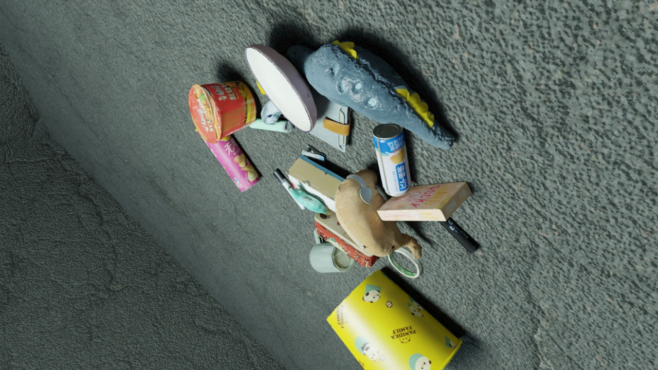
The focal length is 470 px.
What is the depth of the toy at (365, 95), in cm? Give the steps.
Edge pixels: (286, 50), (454, 141)
Real span across the view ≈ 31.3 cm
Span in the image = √((454 - 286)² + (141 - 50)²) = 191 px
Distance = focal length × real span / span in the image = 470 × 31.3 / 191 = 77.0 cm
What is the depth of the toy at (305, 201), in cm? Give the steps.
Edge pixels: (287, 189), (326, 212)
Real span across the view ≈ 10.2 cm
Span in the image = √((326 - 287)² + (212 - 189)²) = 45 px
Distance = focal length × real span / span in the image = 470 × 10.2 / 45 = 106.5 cm
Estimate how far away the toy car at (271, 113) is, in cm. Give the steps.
Edge pixels: (263, 105), (277, 121)
Real span across the view ≈ 4.6 cm
Span in the image = √((277 - 263)² + (121 - 105)²) = 21 px
Distance = focal length × real span / span in the image = 470 × 4.6 / 21 = 103.0 cm
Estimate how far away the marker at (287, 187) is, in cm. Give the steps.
Edge pixels: (275, 169), (305, 208)
Real span across the view ≈ 13.0 cm
Span in the image = √((305 - 275)² + (208 - 169)²) = 49 px
Distance = focal length × real span / span in the image = 470 × 13.0 / 49 = 124.7 cm
